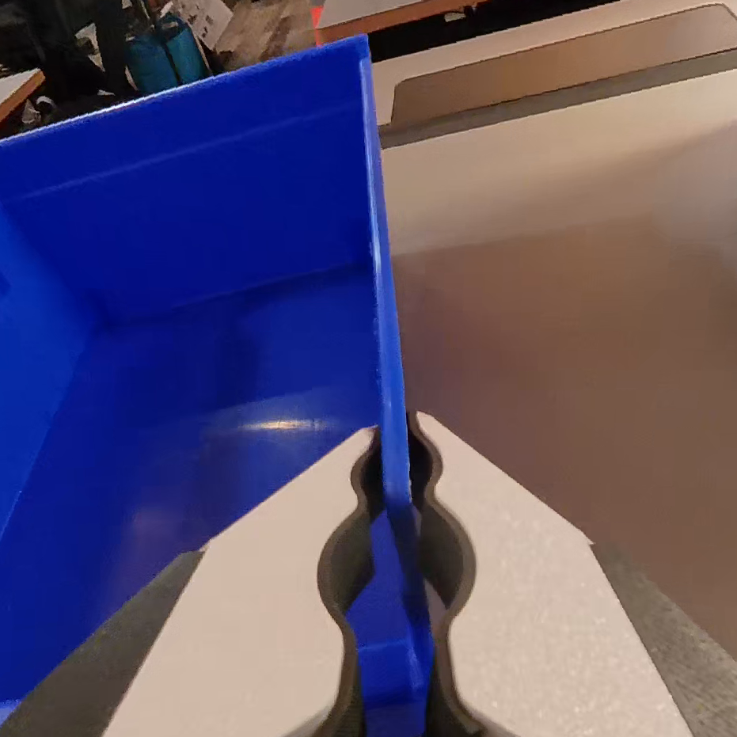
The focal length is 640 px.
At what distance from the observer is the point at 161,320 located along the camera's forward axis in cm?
38.5

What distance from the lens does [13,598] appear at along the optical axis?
0.24 meters

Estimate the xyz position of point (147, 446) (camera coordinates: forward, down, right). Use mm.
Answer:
(297, 39, -102)

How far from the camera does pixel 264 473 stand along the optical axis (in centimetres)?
26.5

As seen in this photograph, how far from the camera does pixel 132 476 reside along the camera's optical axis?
0.28 meters

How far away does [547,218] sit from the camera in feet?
1.21

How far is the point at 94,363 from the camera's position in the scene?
1.189 feet

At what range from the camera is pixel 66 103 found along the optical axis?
400.1 centimetres

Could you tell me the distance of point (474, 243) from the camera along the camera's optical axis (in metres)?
0.37

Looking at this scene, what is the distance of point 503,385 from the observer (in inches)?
10.84
